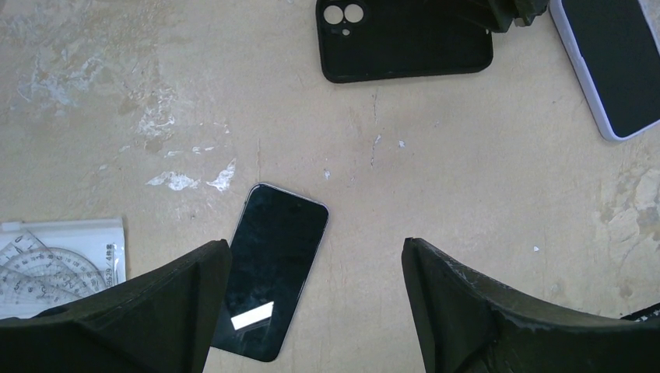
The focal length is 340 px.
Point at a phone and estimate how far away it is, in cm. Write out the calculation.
Pixel: (272, 268)
Opposite edges: (236, 353), (293, 193)
Span in the image = sqrt((293 - 236)**2 + (353 - 193)**2) = 170 px
Actual span ~ 14.4 cm
Depth = focal length * actual span / span in the image = 340 * 14.4 / 170 = 28.8 cm
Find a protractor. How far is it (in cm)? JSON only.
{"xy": [55, 260], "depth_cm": 26.4}
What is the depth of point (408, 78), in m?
0.29
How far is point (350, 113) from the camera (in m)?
0.29
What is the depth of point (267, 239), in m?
0.28
